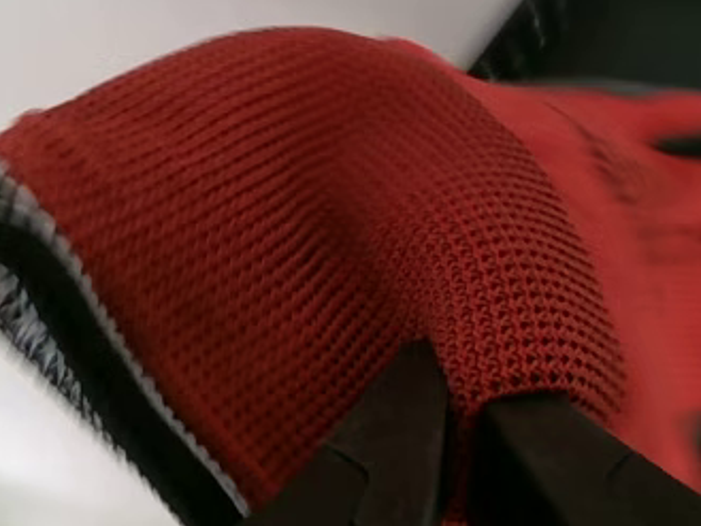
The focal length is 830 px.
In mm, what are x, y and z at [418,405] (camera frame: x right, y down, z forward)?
(7, 14, 84)

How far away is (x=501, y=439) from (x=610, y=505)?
0.016 metres

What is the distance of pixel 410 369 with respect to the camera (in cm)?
9.4

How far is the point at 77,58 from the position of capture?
1.161 feet

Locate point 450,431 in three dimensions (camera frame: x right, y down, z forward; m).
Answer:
(0.010, 0.017, 0.083)

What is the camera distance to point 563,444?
2.93 inches

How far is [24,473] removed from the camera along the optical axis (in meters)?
0.366

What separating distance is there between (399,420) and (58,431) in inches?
12.43

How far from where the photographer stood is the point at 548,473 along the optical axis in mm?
69

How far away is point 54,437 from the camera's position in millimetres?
363

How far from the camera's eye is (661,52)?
11.95 inches

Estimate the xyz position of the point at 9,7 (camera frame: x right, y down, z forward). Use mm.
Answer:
(-150, -113, 362)

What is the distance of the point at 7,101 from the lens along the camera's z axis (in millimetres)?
362

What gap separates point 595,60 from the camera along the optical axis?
1.007 ft
